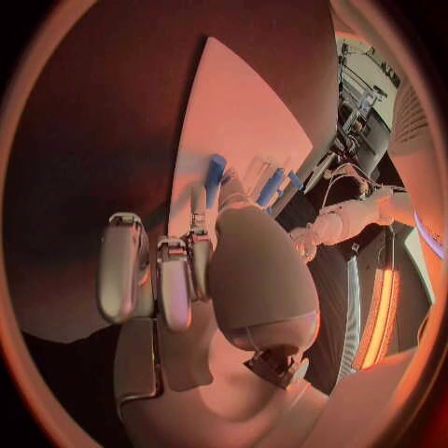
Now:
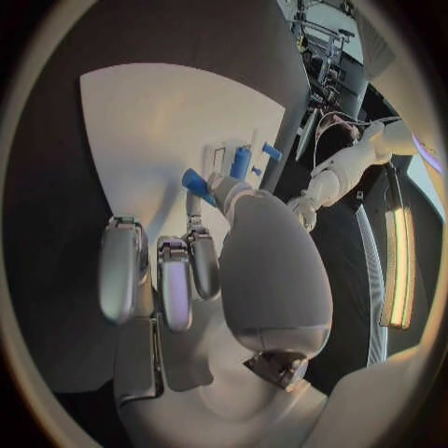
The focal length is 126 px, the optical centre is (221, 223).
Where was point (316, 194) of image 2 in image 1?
[321, 231]
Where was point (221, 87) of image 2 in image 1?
[283, 114]
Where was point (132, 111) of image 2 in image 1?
[229, 97]
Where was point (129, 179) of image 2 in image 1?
[200, 152]
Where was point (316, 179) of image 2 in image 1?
[323, 218]
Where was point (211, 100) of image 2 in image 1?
[274, 121]
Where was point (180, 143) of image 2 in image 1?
[245, 144]
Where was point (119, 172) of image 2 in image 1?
[197, 141]
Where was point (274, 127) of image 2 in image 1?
[301, 159]
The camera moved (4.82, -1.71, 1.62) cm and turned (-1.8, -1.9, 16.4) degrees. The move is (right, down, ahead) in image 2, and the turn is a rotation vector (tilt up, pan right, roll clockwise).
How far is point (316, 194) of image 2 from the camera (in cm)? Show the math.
In image 1: (321, 231)
Lens distortion: too large to triangulate
Estimated depth ~ 32.7 cm
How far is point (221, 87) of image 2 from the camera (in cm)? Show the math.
In image 1: (283, 114)
Lens distortion: too large to triangulate
Estimated depth ~ 10.5 cm
